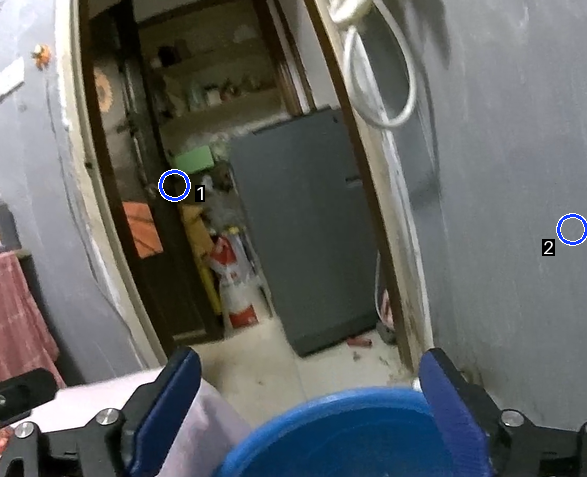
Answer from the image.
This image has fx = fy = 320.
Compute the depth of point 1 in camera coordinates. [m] 1.59 metres
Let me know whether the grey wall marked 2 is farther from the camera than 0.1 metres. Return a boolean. True
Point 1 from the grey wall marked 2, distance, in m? 1.63 metres
